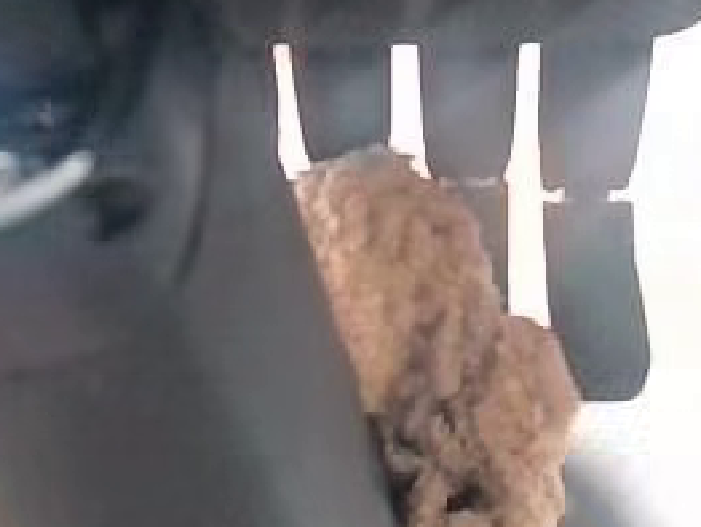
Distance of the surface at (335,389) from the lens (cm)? 7.2 cm
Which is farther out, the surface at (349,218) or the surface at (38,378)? the surface at (349,218)
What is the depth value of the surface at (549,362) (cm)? 9.7 cm
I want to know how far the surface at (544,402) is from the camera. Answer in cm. 9.5 cm
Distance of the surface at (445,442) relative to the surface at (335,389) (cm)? 2.3 cm
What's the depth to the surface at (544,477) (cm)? 9.3 cm
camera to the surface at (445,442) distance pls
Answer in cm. 9.0 cm
